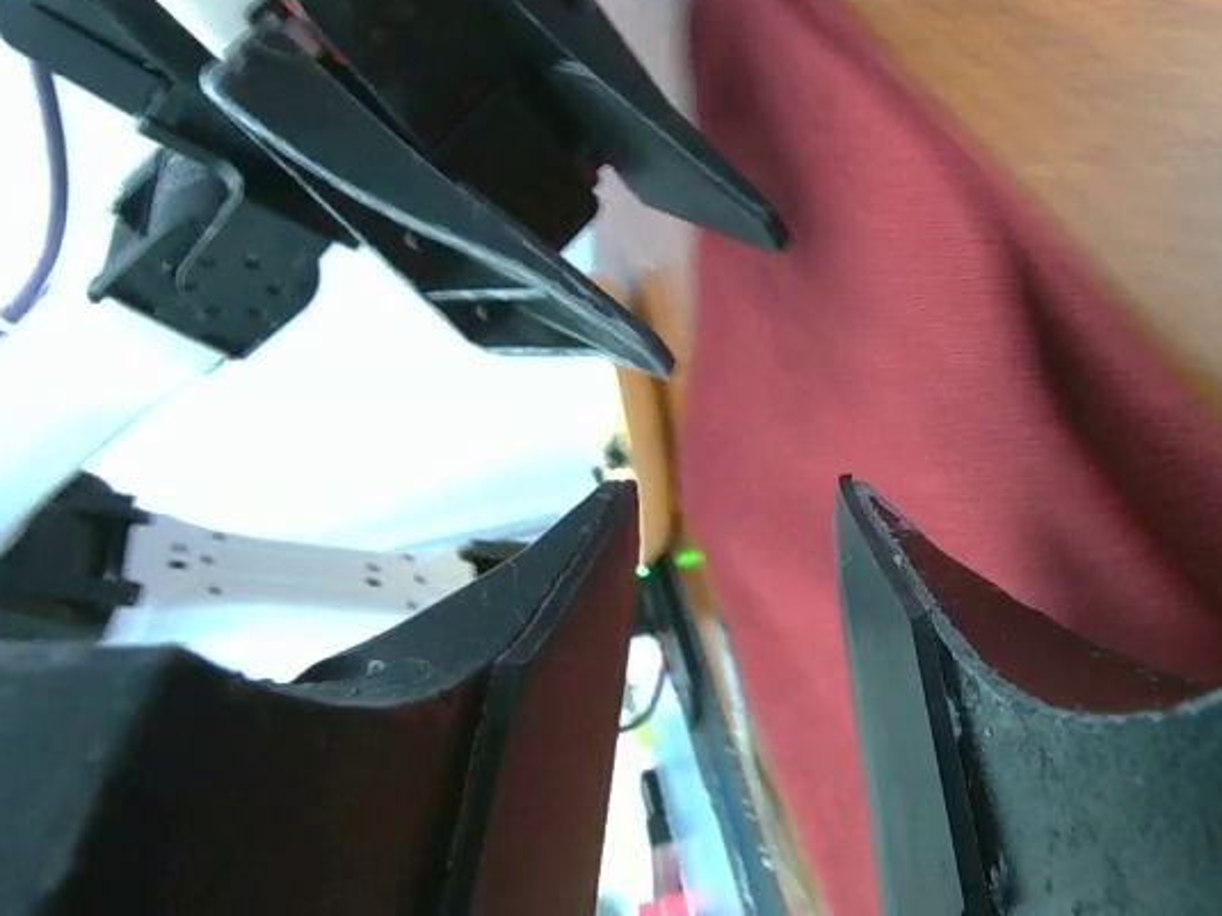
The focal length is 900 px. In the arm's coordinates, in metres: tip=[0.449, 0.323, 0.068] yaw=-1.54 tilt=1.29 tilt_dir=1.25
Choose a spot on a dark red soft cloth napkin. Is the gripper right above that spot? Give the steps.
Dark red soft cloth napkin: pixel (930, 350)
Spot straight below the gripper: (998, 440)
Offset right in the image ≈ -0.027 m
Offset up in the image ≈ 0.005 m
Image right, in the arm's axes = (cos(yaw), sin(yaw)) = (cos(-1.54), sin(-1.54)) = (0.031, -1.000)
Image up, in the arm's axes = (-sin(yaw), cos(yaw)) = (1.000, 0.031)
Move = offset right × image right + offset up × image up = -0.027 × (0.031, -1.000) + 0.005 × (1.000, 0.031) = (0.004, 0.027) m
Target = tip + move = (0.449, 0.323) + (0.004, 0.027) = (0.453, 0.350) m
Distance to move = √(0.004² + 0.027²) = 0.027 m
Lined up (within 0.02 m)? 0.027 ≥ 0.02, so no
